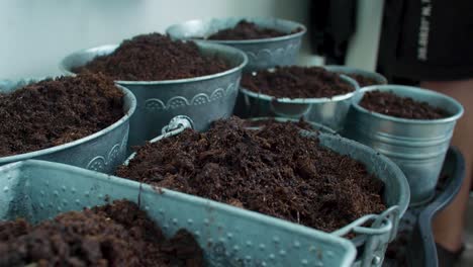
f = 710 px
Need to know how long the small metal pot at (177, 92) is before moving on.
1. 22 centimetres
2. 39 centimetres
1
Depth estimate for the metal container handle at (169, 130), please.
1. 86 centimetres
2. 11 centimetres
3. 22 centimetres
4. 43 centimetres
1
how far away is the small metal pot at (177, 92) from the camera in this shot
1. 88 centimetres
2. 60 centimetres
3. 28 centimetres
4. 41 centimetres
1
